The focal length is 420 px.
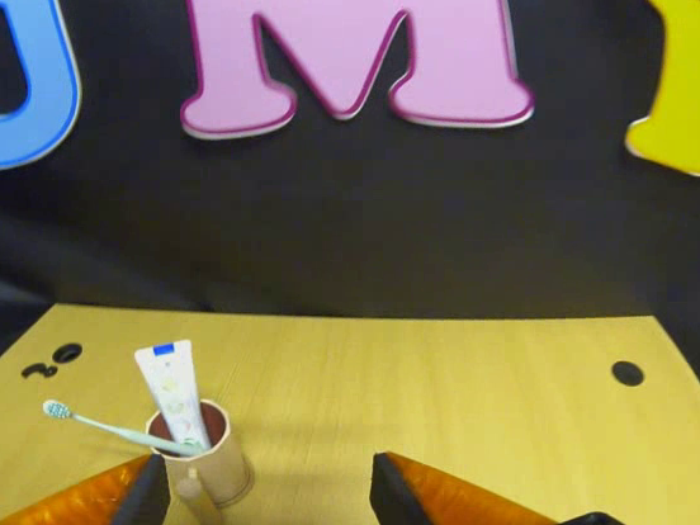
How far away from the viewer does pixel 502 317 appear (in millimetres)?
566

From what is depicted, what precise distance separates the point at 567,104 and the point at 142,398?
24.90 inches

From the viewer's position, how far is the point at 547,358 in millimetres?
508

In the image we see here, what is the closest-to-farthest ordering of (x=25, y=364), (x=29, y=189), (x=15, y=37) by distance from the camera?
1. (x=15, y=37)
2. (x=29, y=189)
3. (x=25, y=364)

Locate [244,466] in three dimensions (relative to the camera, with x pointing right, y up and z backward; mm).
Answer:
(-93, -222, -336)

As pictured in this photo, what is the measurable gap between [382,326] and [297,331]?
4.92 inches

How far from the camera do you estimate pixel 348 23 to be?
0.31 meters

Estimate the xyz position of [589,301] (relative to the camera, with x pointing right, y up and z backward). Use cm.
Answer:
(35.7, -5.7, -52.4)

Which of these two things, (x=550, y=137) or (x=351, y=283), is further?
(x=351, y=283)

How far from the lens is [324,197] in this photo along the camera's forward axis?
0.43m

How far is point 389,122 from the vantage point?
37.2cm

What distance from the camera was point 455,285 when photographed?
0.52m

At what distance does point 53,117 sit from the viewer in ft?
1.12

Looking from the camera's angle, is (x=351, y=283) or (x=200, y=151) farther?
(x=351, y=283)

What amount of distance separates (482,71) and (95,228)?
1.625 ft

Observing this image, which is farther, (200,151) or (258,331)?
(258,331)

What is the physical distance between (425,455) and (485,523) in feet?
1.07

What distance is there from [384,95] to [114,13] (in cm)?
28.2

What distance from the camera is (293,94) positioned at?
351 millimetres

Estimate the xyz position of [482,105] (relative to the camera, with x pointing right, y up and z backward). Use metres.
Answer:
(0.135, 0.170, -0.357)

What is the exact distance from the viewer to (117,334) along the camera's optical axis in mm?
577

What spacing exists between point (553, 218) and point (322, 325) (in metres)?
0.36

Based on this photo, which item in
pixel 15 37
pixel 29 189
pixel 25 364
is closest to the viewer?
pixel 15 37
